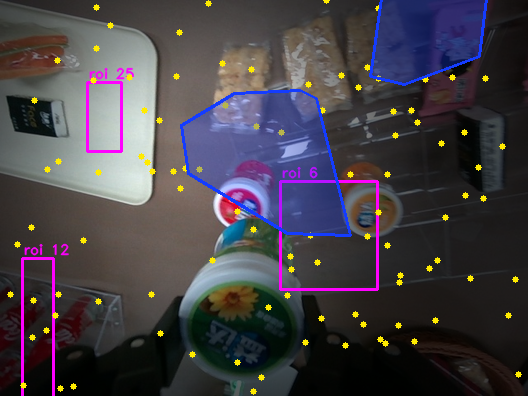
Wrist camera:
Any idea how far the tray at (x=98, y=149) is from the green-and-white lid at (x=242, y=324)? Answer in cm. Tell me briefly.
Somewhere around 47.7cm.

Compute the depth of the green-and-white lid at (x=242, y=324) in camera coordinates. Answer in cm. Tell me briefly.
About 12.9cm from the camera.

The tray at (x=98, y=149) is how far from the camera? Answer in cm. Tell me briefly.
It's roughly 50.6cm from the lens.

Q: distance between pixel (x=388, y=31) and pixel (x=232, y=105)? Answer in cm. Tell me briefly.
It's about 19.9cm.

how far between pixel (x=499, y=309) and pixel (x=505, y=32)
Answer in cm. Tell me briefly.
About 42.1cm, straight-line.

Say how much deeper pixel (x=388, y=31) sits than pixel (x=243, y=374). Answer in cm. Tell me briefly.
About 22.4cm.

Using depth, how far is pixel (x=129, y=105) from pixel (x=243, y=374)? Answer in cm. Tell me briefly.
I'd say 44.3cm.

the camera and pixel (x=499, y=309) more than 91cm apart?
No.

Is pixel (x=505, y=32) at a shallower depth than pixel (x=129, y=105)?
Yes.

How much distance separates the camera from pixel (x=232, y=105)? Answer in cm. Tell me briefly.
39.7cm, roughly.

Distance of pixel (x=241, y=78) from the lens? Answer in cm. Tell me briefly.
Somewhere near 39.6cm.

